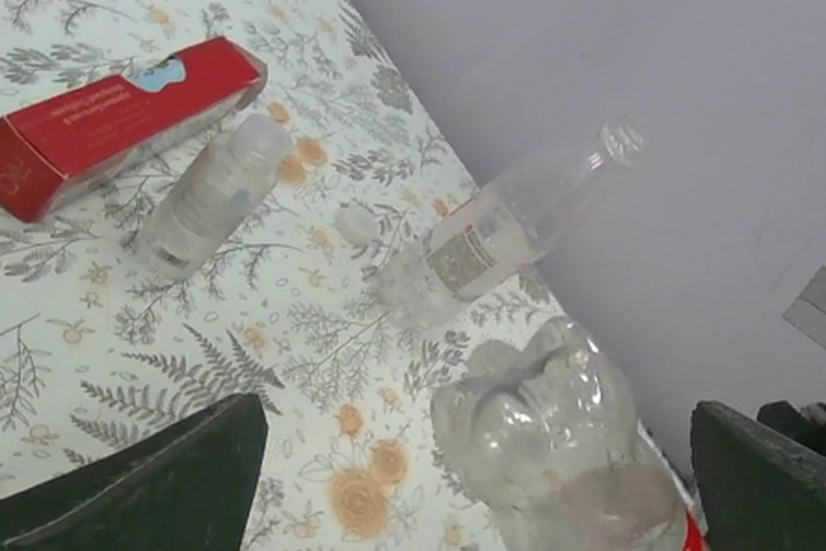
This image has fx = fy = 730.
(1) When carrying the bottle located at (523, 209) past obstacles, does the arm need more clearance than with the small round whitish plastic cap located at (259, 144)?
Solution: Yes
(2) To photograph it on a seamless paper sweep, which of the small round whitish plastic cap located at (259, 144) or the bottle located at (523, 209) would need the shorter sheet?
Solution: The small round whitish plastic cap
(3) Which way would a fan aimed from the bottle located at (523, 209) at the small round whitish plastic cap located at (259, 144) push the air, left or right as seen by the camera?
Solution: Left
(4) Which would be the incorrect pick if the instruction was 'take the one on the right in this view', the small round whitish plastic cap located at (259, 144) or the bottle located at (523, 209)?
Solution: The small round whitish plastic cap
